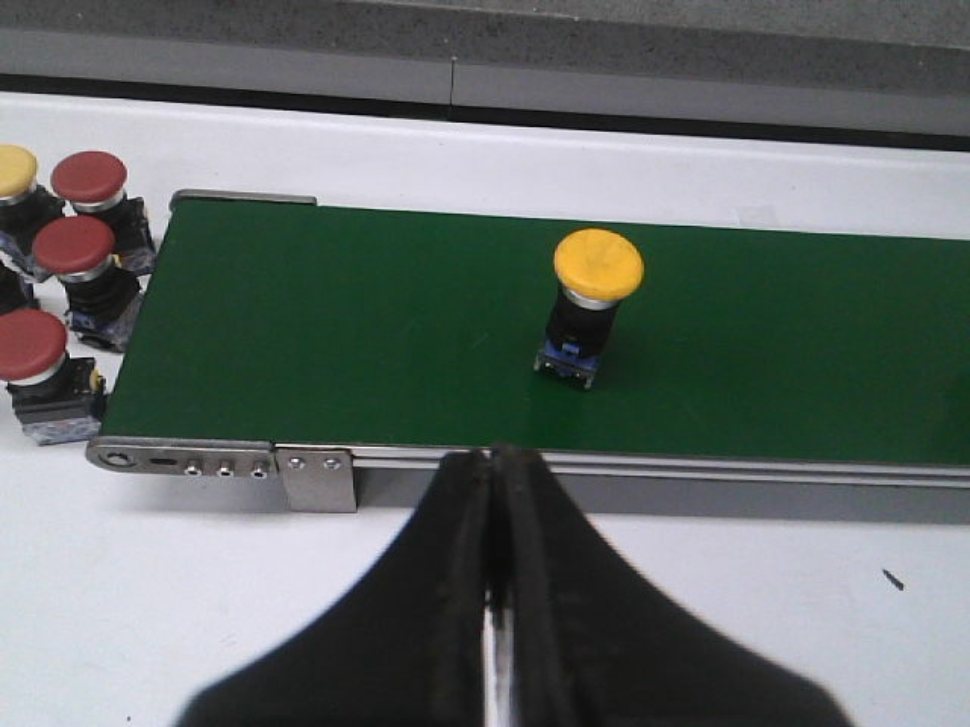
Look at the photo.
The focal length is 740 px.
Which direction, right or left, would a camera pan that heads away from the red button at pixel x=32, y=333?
right

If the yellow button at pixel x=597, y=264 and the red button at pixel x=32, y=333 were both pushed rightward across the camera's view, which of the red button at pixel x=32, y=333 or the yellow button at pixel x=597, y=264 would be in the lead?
the yellow button

